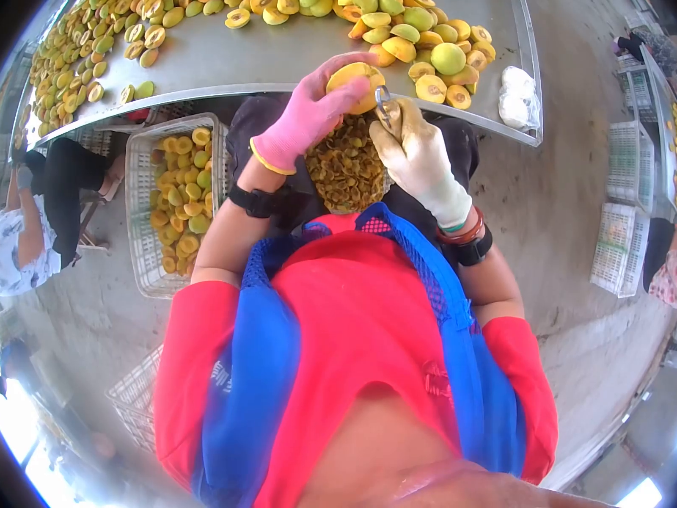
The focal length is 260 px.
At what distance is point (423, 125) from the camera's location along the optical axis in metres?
0.232

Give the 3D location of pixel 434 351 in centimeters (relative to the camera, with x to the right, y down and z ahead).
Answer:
(8.6, 8.8, 21.1)

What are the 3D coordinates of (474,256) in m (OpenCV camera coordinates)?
(0.171, 0.003, 0.296)

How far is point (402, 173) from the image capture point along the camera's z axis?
260mm

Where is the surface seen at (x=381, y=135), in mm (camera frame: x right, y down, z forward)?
(45, -126, 254)

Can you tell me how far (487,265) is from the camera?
0.302 meters

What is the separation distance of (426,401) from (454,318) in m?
0.069

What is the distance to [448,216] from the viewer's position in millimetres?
277

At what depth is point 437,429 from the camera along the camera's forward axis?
14.7cm

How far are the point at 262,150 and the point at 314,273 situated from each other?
151 millimetres

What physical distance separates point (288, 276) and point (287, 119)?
17.1cm

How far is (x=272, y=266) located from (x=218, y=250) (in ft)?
0.252

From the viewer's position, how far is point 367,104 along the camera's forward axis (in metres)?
0.262

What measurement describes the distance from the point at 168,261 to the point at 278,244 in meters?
0.678

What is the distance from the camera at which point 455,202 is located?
26.9cm

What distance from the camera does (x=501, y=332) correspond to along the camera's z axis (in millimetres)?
244

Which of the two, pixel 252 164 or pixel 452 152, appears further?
pixel 452 152

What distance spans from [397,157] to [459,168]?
10.07 inches

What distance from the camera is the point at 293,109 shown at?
0.247 metres
